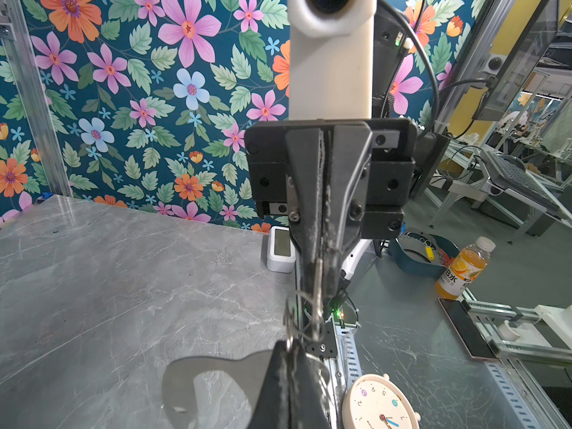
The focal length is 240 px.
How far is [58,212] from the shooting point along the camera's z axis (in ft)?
2.118

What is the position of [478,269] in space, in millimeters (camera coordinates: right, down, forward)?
(527, 139, 640)

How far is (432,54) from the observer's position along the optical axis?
0.572m

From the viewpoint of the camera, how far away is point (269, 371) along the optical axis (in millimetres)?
75

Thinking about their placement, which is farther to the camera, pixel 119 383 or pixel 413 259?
pixel 413 259

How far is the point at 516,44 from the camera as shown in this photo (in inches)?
16.84

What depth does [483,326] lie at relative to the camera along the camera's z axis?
0.659m

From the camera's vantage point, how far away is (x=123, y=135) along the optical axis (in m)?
0.675

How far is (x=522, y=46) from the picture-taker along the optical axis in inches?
17.13

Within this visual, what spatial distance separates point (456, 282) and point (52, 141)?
119.1 cm

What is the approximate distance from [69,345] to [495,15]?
103.1 centimetres

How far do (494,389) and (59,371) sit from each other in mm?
851

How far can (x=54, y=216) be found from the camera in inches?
24.83

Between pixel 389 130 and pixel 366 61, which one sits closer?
pixel 366 61

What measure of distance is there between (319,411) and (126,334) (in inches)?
20.47

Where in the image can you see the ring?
(312, 319)

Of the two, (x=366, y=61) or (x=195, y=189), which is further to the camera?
(x=195, y=189)

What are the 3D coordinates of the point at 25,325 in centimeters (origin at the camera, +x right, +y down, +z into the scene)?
(-45.4, 18.2, 42.3)
